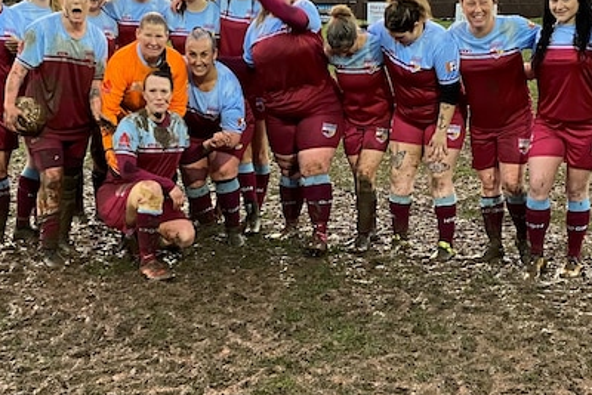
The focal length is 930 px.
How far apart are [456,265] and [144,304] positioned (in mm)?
2041

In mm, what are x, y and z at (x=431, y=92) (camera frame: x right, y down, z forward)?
(860, -667, 5882)

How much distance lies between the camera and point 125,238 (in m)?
6.26

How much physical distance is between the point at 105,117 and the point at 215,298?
1328 millimetres

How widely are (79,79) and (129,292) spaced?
4.57ft

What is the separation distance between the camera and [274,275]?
5868 mm

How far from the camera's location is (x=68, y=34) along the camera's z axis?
5808mm

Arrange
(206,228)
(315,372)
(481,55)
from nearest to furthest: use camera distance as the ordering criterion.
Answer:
1. (315,372)
2. (481,55)
3. (206,228)

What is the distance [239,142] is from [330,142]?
1.99ft

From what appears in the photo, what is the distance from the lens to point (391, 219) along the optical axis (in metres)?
7.23

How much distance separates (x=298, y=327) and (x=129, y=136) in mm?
1623

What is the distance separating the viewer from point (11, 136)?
20.8 feet

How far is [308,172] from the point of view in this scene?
625 cm

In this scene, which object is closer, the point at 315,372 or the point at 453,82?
the point at 315,372

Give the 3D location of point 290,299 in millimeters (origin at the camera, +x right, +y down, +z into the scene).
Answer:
(-28, 587, 5405)

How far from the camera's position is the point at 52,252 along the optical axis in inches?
241

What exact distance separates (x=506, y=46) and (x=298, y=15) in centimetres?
133

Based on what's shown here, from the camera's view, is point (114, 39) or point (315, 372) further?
point (114, 39)

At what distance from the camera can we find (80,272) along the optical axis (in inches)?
233

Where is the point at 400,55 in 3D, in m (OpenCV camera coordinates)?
(0.67, -0.90, 5.90)

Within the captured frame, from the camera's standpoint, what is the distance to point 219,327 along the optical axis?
4956 mm

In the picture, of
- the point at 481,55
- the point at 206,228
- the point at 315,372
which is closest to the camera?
the point at 315,372
